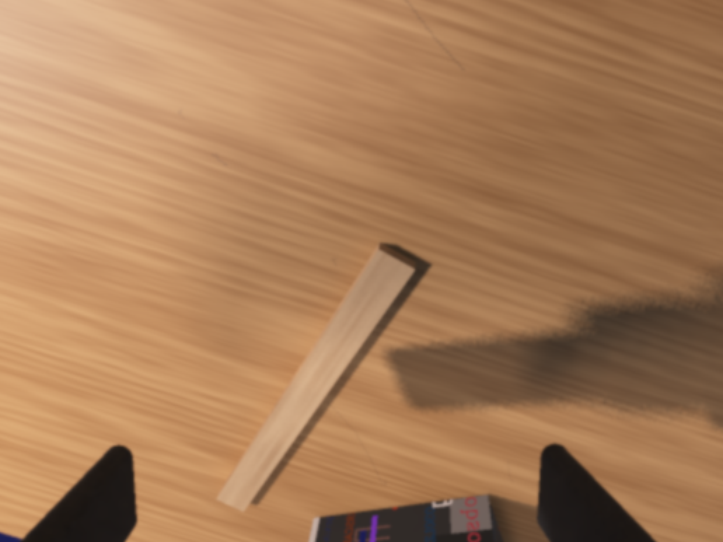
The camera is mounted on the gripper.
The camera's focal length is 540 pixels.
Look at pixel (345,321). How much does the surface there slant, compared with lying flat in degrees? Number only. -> 0
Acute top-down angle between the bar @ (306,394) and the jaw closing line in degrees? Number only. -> 62
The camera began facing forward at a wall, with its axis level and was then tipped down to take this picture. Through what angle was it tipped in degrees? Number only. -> 62
